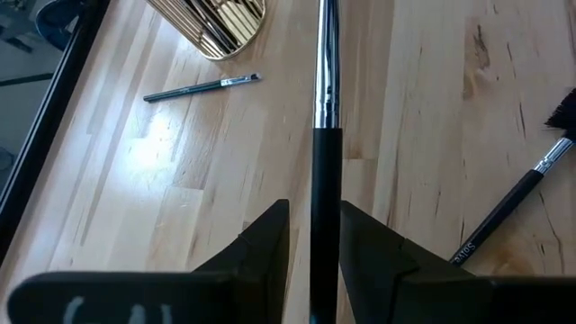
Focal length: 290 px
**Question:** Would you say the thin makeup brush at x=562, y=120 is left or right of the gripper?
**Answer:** right

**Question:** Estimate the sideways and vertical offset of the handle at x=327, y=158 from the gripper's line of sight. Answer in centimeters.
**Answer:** 0.1 right, then 2.6 up

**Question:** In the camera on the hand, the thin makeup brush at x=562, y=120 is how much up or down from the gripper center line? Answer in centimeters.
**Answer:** 2.7 up

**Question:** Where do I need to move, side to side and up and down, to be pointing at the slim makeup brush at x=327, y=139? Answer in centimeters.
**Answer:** 0.1 right, then 3.2 up

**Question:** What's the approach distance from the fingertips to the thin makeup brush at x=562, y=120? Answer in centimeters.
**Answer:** 4.4

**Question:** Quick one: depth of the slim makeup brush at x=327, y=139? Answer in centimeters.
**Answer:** 9.1

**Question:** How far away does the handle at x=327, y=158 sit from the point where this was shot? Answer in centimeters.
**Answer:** 9.1

